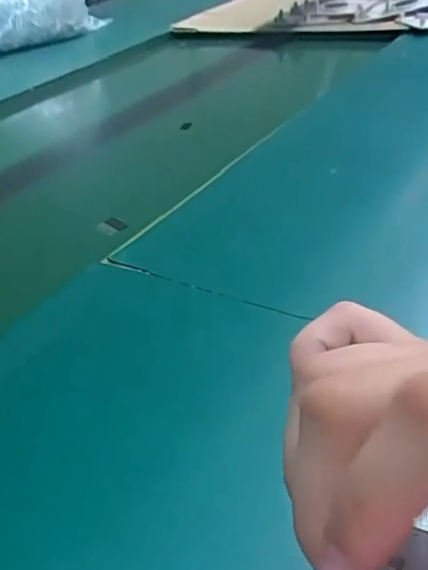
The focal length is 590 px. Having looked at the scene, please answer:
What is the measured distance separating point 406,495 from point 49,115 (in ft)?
3.915

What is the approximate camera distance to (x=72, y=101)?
3.807 feet

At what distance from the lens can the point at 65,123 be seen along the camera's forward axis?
47.16 inches

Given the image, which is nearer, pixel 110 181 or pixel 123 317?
pixel 123 317

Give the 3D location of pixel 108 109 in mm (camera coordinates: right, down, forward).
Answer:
(-207, -338, 1195)

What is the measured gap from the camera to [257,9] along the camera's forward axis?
1098mm

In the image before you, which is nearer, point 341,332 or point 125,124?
point 341,332

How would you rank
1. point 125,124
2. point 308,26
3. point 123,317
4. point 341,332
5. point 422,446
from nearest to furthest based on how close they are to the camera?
point 422,446, point 341,332, point 123,317, point 125,124, point 308,26

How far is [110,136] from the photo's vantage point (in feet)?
2.627

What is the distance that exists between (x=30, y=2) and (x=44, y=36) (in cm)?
5.5

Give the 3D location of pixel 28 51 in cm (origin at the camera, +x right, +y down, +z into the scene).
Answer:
(-32.8, -40.7, 108.7)

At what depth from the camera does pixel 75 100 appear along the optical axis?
1157 millimetres

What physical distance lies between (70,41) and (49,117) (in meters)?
0.139

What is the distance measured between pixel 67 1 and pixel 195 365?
2.917ft

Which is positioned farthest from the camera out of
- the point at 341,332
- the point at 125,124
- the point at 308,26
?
the point at 308,26

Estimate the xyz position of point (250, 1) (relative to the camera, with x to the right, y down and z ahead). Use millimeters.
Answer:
(63, -497, 1128)

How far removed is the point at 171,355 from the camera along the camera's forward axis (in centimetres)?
47.0

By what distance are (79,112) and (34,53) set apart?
0.432 feet

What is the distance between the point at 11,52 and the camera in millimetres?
1078

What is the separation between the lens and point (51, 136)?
47.55 inches

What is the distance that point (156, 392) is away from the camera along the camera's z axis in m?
0.449

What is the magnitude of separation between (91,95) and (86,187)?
44.0cm
